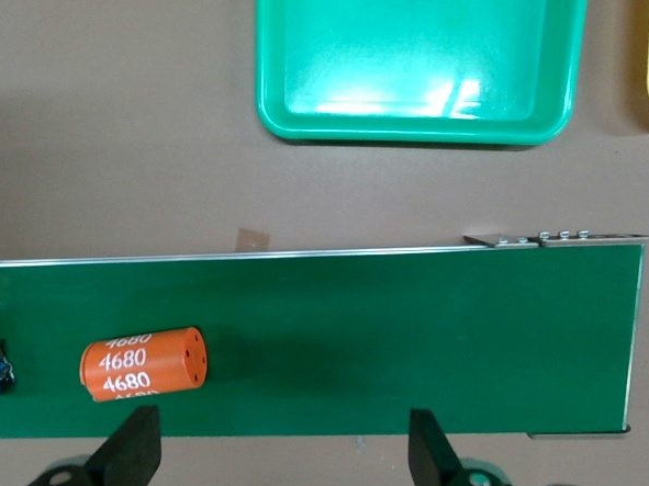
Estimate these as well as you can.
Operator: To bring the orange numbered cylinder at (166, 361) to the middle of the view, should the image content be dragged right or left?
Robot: Right.
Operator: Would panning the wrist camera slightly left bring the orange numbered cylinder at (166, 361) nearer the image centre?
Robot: Yes.
